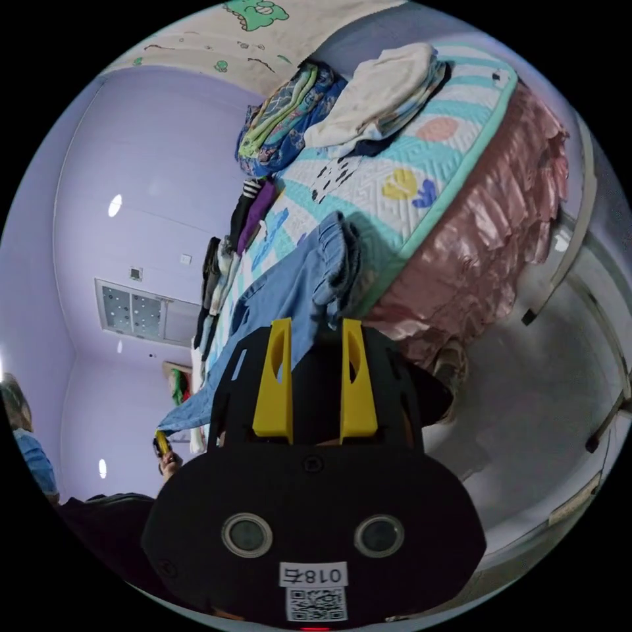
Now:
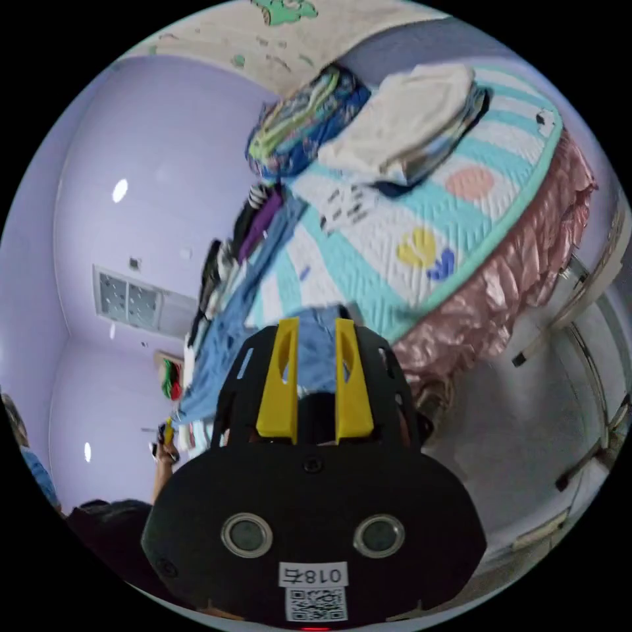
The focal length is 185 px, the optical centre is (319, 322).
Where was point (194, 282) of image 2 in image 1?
[196, 285]
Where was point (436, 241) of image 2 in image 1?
[415, 175]
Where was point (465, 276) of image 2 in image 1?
[448, 200]
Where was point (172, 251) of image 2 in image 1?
[172, 259]
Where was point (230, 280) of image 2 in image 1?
[231, 273]
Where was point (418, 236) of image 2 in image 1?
[399, 175]
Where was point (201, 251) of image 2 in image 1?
[201, 256]
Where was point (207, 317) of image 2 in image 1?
[211, 313]
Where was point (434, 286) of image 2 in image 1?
[421, 213]
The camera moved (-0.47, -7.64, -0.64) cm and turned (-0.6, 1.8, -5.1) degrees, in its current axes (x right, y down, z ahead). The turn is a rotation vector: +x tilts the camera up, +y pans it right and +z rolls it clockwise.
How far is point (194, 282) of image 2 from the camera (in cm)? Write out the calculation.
In image 1: (196, 285)
Lens distortion: too large to triangulate
Depth ≈ 157.7 cm
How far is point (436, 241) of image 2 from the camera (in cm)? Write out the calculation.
In image 1: (415, 175)
Lens distortion: too large to triangulate
Depth ≈ 17.2 cm
